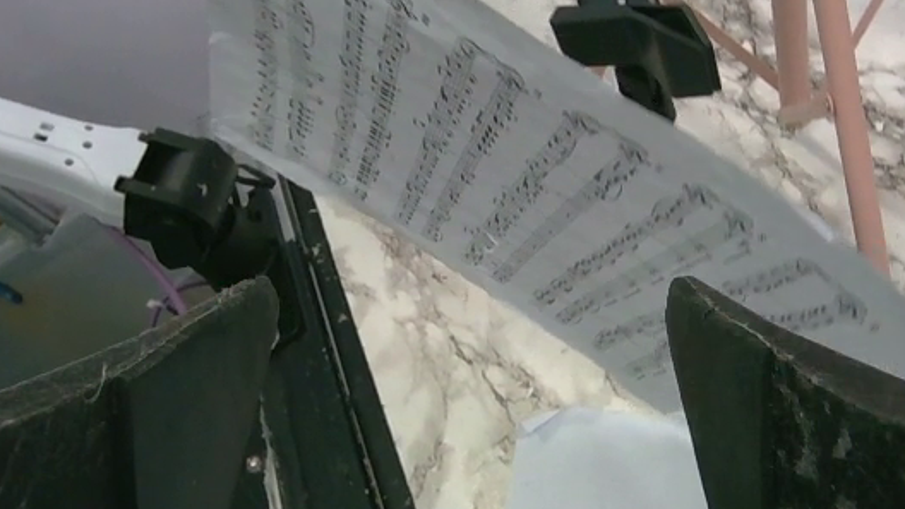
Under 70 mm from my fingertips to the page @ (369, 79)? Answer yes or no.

No

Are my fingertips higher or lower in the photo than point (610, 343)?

Higher

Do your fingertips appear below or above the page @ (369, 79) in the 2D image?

Below

